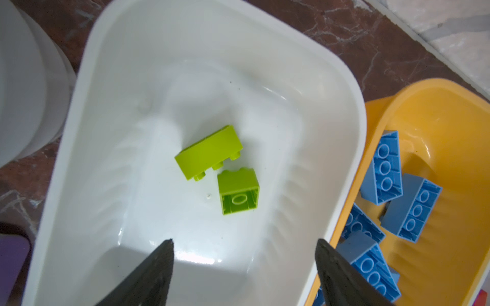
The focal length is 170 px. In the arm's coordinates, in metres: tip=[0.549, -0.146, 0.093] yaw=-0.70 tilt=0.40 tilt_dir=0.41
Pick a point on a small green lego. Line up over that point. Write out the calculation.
Small green lego: at (239, 183)
Spot straight below the gripper: (230, 208)
Gap right in the picture ≈ 0.007 m
Gap up in the picture ≈ 0.021 m
Picture right, in the arm's axes = (cos(yaw), sin(yaw)) = (cos(-0.70), sin(-0.70)) = (0.765, -0.644)
Picture up, in the arm's axes = (-sin(yaw), cos(yaw)) = (0.644, 0.765)
Move = gap right × picture right + gap up × picture up = 0.007 × (0.765, -0.644) + 0.021 × (0.644, 0.765) = (0.019, 0.012) m
New position = tip + move = (0.549, -0.146) + (0.019, 0.012) = (0.568, -0.134) m
Distance to move = √(0.019² + 0.012²) = 0.022 m
Lined up already (within 0.02 m)? 0.022 ≥ 0.02, so no
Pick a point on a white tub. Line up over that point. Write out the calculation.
White tub: at (189, 67)
Spot straight below the gripper: (230, 208)
Gap right in the picture ≈ -0.032 m
Gap up in the picture ≈ 0.111 m
Picture right, in the arm's axes = (cos(yaw), sin(yaw)) = (cos(-0.70), sin(-0.70)) = (0.765, -0.644)
Picture up, in the arm's axes = (-sin(yaw), cos(yaw)) = (0.644, 0.765)
Move = gap right × picture right + gap up × picture up = -0.032 × (0.765, -0.644) + 0.111 × (0.644, 0.765) = (0.047, 0.106) m
New position = tip + move = (0.549, -0.146) + (0.047, 0.106) = (0.596, -0.040) m
Distance to move = √(0.047² + 0.106²) = 0.116 m
Lined up already (within 0.02 m)? 0.116 ≥ 0.02, so no
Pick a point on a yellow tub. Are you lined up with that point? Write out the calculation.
Yellow tub: at (439, 117)
Spot straight below the gripper: (230, 208)
Gap right in the picture ≈ 0.187 m
Gap up in the picture ≈ 0.073 m
Picture right, in the arm's axes = (cos(yaw), sin(yaw)) = (cos(-0.70), sin(-0.70)) = (0.765, -0.644)
Picture up, in the arm's axes = (-sin(yaw), cos(yaw)) = (0.644, 0.765)
Move = gap right × picture right + gap up × picture up = 0.187 × (0.765, -0.644) + 0.073 × (0.644, 0.765) = (0.190, -0.065) m
New position = tip + move = (0.549, -0.146) + (0.190, -0.065) = (0.739, -0.211) m
Distance to move = √(0.190² + (-0.065)²) = 0.201 m
Lined up (within 0.02 m)? 0.201 ≥ 0.02, so no
